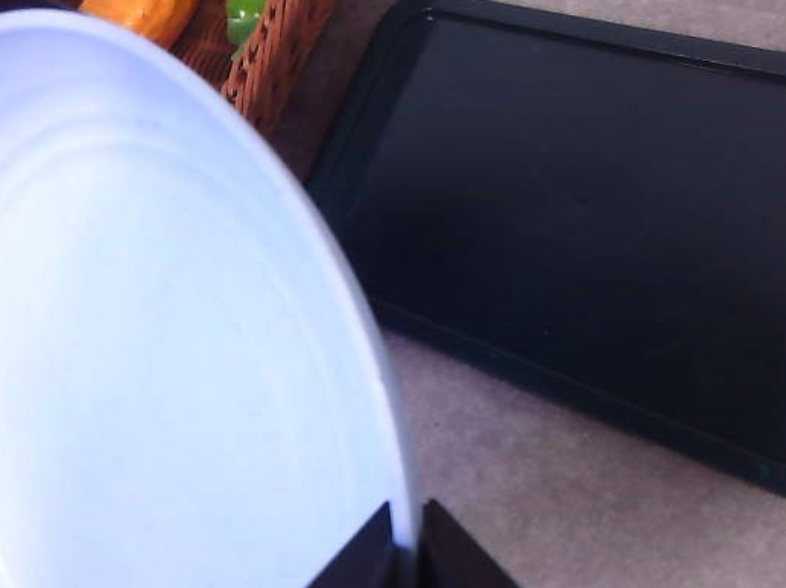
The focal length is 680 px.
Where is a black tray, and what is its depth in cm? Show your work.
Pixel: (624, 214)
Endpoints: (579, 404), (644, 30)
Size in the image = sqrt((644 - 579)^2 + (404 - 30)^2) = 380 px
Physical size ≈ 16.5 cm
Depth = focal length * physical size / size in the image = 680 * 16.5 / 380 = 29.5 cm
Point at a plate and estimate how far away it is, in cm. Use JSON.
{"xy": [157, 433], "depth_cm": 15.8}
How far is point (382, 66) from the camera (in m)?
0.34
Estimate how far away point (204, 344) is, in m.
0.15
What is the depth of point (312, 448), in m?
0.14
